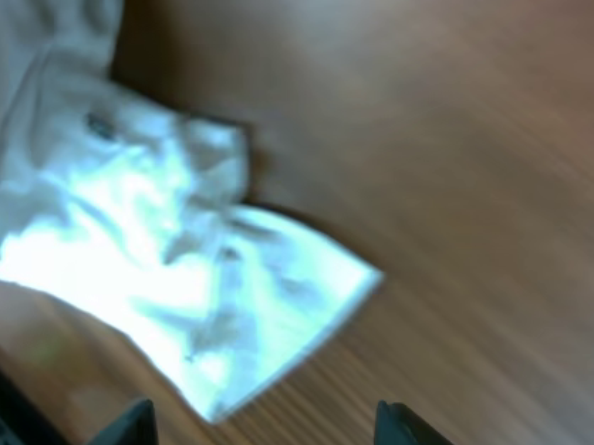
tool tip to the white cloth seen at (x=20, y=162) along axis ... 183 mm
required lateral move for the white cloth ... Left
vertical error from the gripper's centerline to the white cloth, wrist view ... Up: 11 mm
